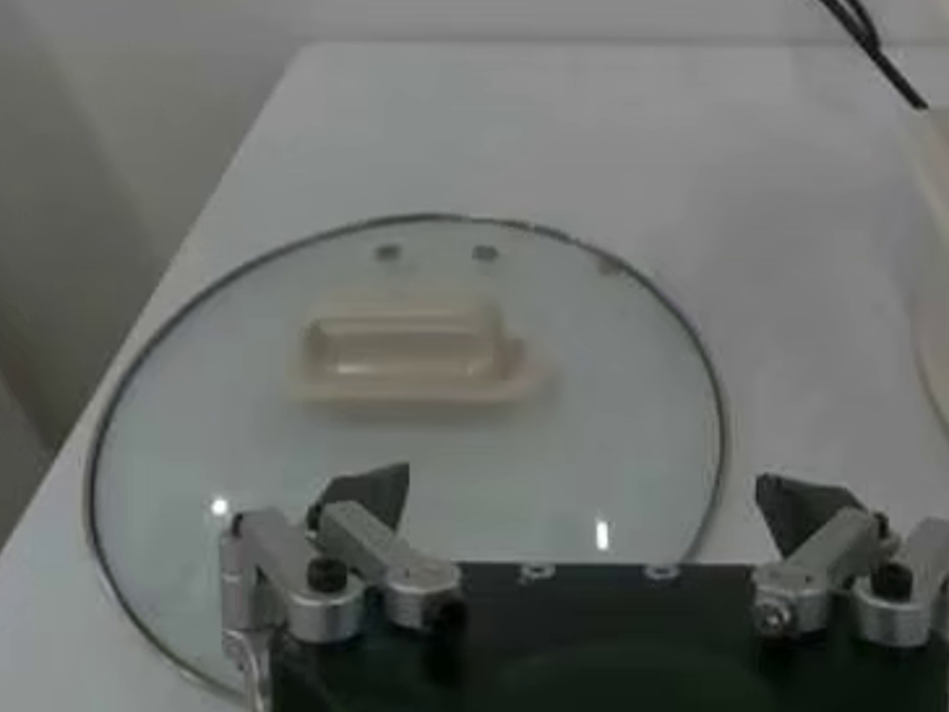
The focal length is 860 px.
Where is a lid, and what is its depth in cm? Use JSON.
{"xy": [444, 345], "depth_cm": 36.2}
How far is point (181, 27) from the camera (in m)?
0.666
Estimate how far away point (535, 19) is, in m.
0.651
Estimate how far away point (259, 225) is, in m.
0.494
